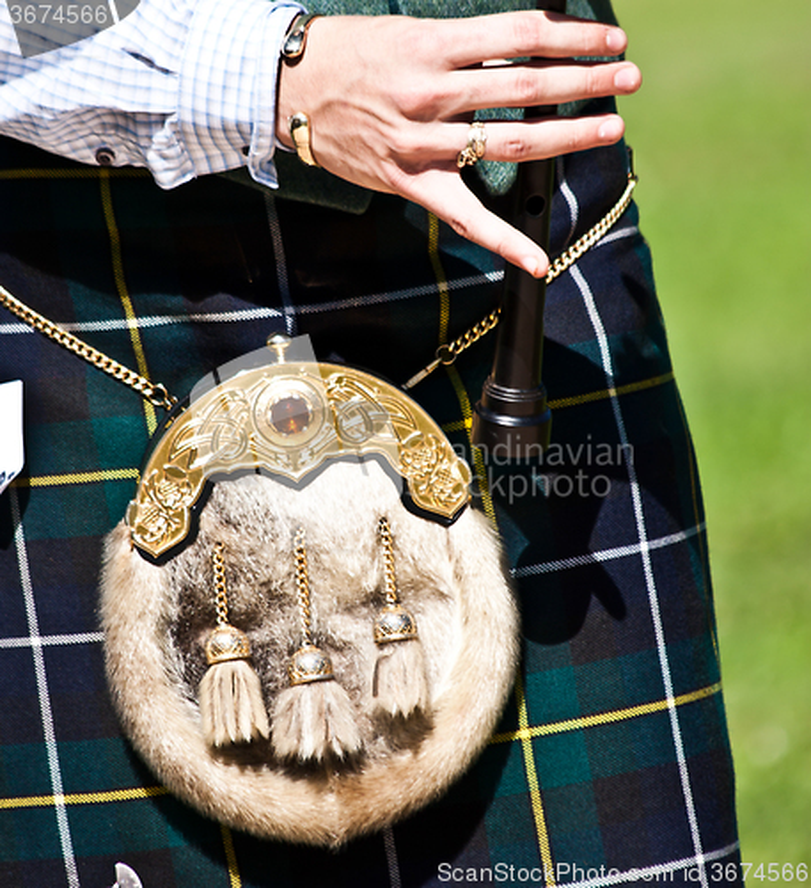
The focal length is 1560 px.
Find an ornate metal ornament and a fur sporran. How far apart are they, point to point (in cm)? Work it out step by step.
Ornate metal ornament: pixel (290, 441), depth ≈ 75.0 cm
Fur sporran: pixel (307, 606), depth ≈ 75.4 cm
Gap across the image ≈ 8.0 cm
Depth gap = 75.4 − 75.0 = 0.4 cm
Total distance = √(gap across the image² + depth gap²) = √(8.0² + 0.4²) = 8.0 cm
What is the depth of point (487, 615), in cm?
77.0
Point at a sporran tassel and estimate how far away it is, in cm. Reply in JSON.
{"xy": [313, 693], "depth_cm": 73.8}
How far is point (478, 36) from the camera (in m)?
0.653
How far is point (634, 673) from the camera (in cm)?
81.4
